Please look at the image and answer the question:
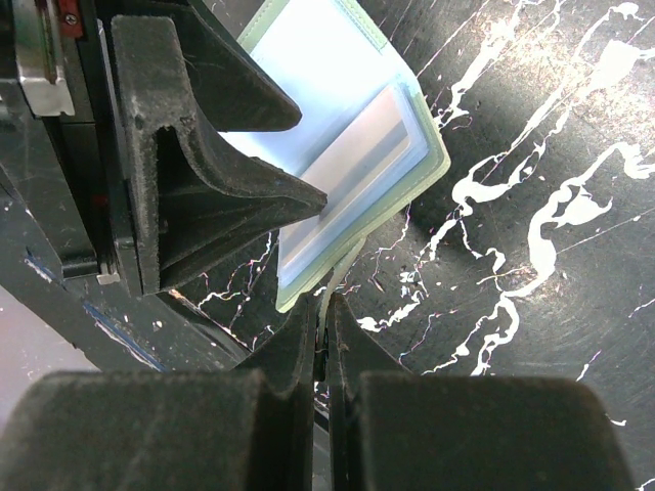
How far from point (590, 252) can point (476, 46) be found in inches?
4.35

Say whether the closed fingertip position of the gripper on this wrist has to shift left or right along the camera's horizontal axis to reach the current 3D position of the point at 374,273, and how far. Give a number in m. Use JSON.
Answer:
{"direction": "right", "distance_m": 0.029}

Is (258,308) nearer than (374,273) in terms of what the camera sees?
No

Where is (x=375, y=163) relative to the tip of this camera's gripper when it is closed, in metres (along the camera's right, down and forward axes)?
(0.021, -0.055, 0.016)

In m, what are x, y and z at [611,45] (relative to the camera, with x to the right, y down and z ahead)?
(0.116, -0.084, 0.163)

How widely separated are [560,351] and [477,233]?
0.077 meters

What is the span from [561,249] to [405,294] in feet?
0.273

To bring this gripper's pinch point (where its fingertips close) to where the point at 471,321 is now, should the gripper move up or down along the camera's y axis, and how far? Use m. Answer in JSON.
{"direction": "down", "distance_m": 0.021}

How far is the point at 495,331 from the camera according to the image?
0.220 meters

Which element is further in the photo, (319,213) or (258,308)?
(258,308)

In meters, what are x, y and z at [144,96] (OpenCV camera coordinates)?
(-0.029, -0.025, 0.064)

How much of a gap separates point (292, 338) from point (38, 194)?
67 millimetres

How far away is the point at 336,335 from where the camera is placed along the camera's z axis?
0.330 feet

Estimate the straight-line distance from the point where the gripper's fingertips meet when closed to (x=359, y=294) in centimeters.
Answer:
9.7

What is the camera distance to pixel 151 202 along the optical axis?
0.089 metres

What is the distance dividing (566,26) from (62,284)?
0.402 m

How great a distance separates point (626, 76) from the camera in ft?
0.538

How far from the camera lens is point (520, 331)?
215 mm

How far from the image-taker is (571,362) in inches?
8.30

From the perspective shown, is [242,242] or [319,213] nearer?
[242,242]

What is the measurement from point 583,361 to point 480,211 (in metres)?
0.097

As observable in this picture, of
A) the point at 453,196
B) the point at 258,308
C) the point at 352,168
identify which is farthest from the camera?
the point at 258,308

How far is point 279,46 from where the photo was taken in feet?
0.686

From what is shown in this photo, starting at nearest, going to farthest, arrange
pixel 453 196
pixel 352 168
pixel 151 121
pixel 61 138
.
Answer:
pixel 151 121, pixel 61 138, pixel 352 168, pixel 453 196

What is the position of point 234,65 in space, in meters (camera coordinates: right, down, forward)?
(-0.035, -0.069, 0.150)

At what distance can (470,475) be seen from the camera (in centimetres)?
2.9

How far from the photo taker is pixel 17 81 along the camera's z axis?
63mm
